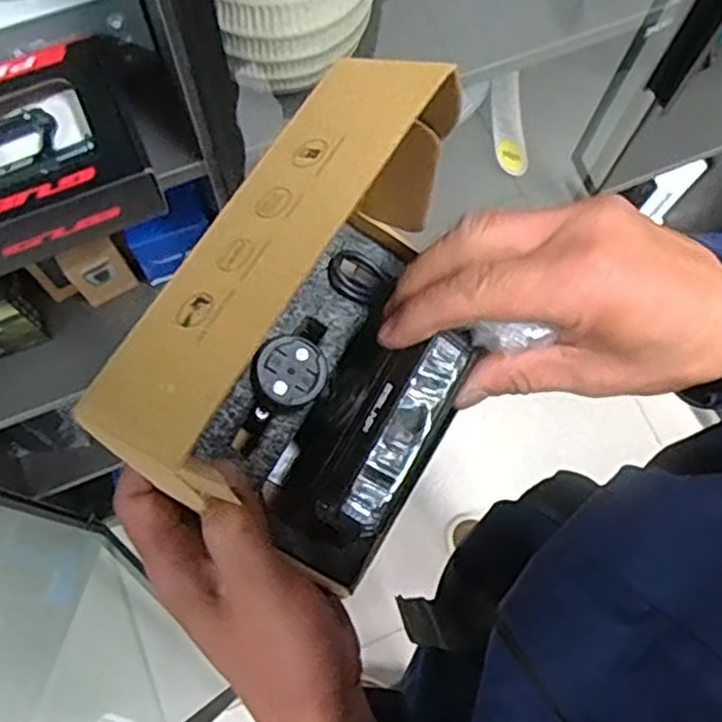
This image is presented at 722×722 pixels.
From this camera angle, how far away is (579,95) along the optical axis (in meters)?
0.82

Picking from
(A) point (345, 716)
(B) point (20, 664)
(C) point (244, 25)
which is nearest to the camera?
(A) point (345, 716)

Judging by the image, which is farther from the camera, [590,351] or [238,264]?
[590,351]

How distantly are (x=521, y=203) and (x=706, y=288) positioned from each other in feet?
1.96

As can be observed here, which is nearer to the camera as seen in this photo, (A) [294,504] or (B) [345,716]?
(B) [345,716]

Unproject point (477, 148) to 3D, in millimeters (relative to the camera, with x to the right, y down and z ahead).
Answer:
(136, -248, 859)

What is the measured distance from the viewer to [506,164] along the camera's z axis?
2.834ft

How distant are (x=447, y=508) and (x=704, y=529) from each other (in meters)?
1.22

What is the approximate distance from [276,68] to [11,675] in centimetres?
134.3

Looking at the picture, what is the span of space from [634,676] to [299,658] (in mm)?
136

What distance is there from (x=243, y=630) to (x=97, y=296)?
553 mm

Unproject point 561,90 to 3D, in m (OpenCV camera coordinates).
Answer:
(0.225, -0.302, 0.823)

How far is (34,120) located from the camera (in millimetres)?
471

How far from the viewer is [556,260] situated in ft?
0.95

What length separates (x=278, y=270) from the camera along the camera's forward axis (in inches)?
8.63

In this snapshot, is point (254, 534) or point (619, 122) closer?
point (254, 534)

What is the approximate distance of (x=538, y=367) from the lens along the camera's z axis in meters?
0.33

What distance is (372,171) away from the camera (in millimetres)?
228

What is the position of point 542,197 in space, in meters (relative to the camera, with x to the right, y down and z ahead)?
(0.216, -0.195, 0.874)

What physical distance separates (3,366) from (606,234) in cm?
69.5

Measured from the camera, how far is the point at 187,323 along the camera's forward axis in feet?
0.73

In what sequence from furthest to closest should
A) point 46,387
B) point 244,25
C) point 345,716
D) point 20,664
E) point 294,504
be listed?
point 20,664 > point 46,387 > point 244,25 > point 294,504 > point 345,716

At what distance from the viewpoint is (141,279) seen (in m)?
0.80
